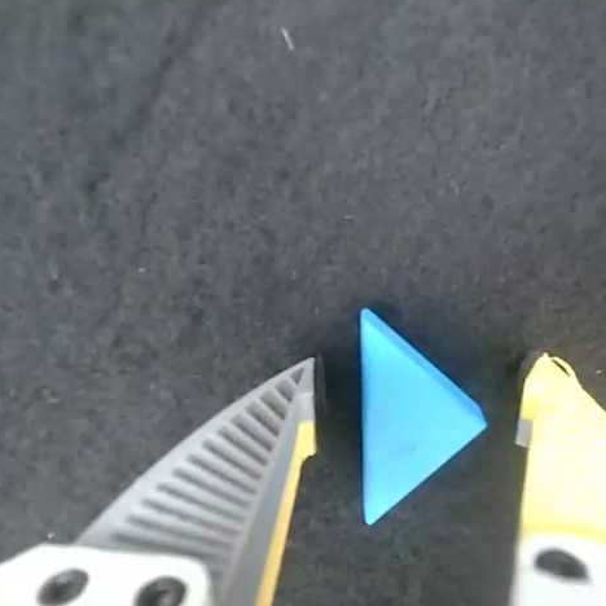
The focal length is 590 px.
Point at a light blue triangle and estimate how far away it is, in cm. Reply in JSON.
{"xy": [407, 417], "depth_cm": 11.1}
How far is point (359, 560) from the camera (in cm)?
12.9
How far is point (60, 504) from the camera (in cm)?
12.0
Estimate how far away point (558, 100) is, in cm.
9.7
